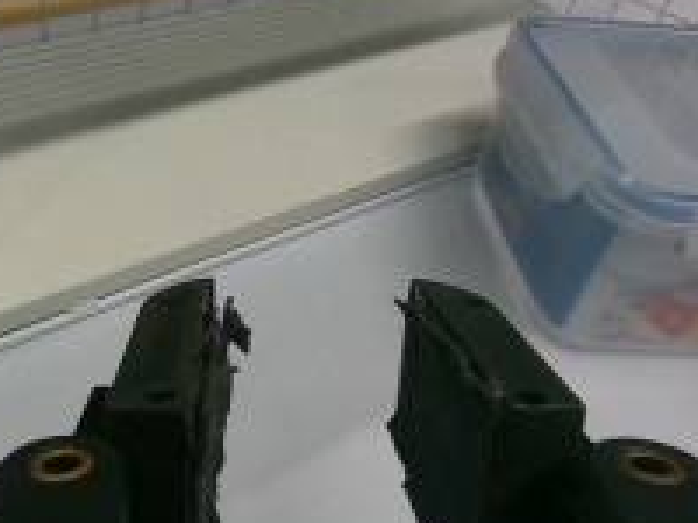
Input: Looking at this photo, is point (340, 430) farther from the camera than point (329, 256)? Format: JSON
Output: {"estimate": false}
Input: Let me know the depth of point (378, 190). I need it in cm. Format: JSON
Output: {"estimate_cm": 31.0}
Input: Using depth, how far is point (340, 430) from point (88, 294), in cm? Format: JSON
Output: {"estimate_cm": 9.1}
